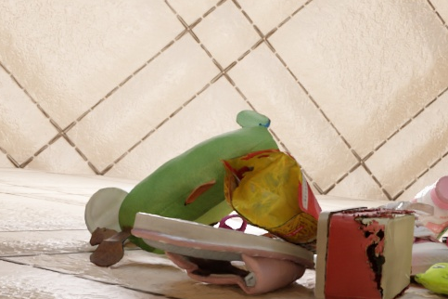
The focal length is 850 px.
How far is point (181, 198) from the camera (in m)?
0.884
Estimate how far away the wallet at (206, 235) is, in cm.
101.7
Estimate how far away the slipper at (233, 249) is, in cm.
79.1
